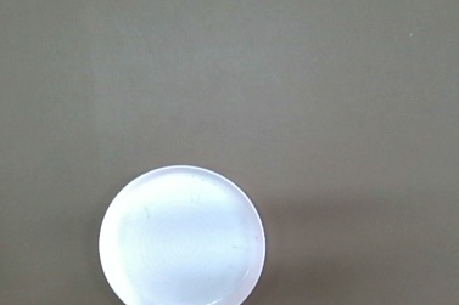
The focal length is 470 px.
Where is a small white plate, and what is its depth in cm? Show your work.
Location: (182, 233)
Endpoints: (99, 246), (264, 246)
Size in the image = 264 − 99 = 165 px
Real size ≈ 18.6 cm
Depth = focal length × real size / size in the image = 470 × 18.6 / 165 = 53.0 cm
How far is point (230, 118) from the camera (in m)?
0.521
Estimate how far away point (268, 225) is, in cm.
54.3
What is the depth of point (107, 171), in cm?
52.9
